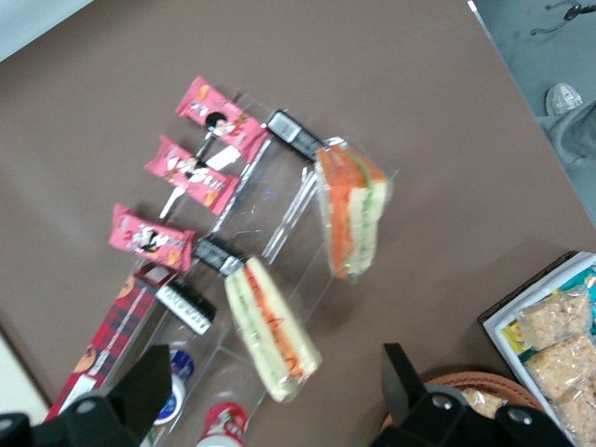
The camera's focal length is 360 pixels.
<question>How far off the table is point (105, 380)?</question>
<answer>~11.0 cm</answer>
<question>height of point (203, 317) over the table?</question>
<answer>~14.2 cm</answer>
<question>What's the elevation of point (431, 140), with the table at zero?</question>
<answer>~0.0 cm</answer>
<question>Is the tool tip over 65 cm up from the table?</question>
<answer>no</answer>
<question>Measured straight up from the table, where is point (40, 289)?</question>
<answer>~0.0 cm</answer>
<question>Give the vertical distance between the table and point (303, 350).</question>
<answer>~24.2 cm</answer>
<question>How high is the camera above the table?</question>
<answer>~56.5 cm</answer>
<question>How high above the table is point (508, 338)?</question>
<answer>~4.8 cm</answer>
